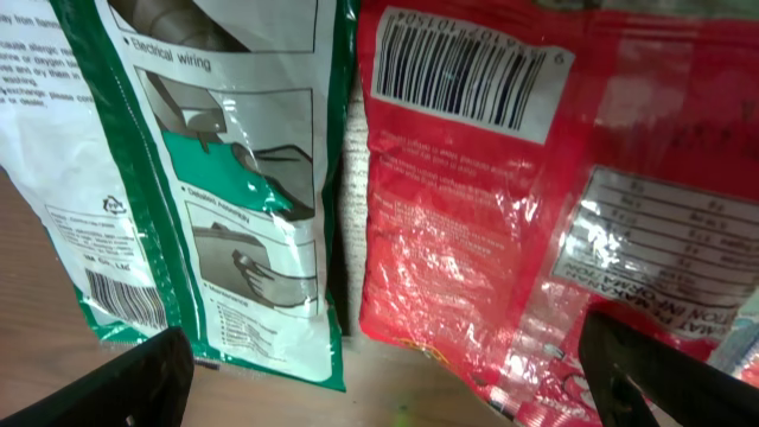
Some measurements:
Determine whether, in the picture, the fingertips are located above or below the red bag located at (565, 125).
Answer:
below
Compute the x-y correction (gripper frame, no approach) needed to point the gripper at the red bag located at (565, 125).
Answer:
3.8 cm to the right, then 5.5 cm up
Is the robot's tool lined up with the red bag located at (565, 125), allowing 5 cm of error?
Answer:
no
